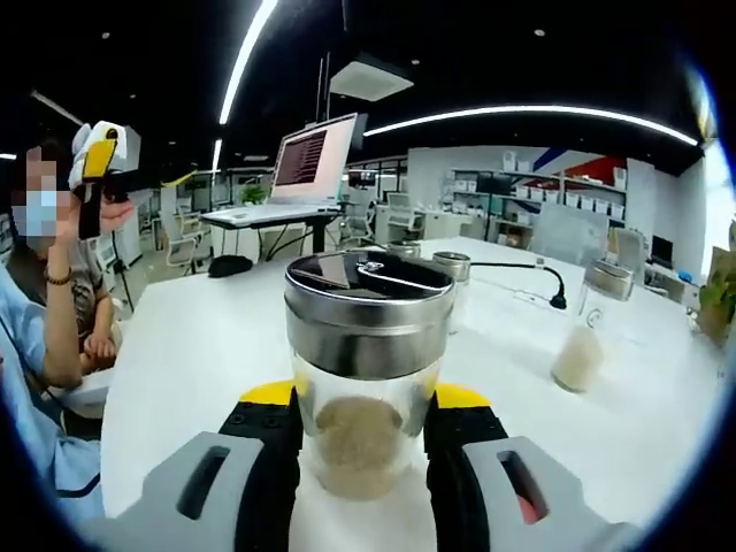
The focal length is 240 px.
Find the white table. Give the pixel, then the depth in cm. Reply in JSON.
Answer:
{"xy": [185, 368], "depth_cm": 17.3}

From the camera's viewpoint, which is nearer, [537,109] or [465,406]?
[465,406]

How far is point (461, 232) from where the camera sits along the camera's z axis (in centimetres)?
356.8

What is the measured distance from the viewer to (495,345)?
243mm

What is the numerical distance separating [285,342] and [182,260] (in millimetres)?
2454

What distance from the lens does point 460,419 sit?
70mm

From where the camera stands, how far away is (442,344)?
72mm

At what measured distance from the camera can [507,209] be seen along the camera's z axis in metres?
4.327

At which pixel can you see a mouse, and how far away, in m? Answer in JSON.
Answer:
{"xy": [230, 263], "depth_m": 0.444}

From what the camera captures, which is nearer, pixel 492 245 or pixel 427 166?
pixel 492 245

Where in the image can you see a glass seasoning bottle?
[366, 335]

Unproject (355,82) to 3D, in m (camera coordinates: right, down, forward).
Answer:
(-0.127, -2.519, 2.426)

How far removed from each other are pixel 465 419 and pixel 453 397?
0.052 ft

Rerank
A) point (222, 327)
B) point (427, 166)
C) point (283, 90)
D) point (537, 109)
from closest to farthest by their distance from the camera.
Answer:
point (222, 327)
point (537, 109)
point (283, 90)
point (427, 166)

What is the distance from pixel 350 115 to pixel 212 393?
0.616 meters

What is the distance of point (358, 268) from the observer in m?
0.079

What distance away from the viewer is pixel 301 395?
78mm

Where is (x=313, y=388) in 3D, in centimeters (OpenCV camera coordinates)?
(-1.7, 3.7, 7.2)

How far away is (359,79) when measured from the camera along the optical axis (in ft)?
7.772

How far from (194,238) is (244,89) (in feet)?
7.619
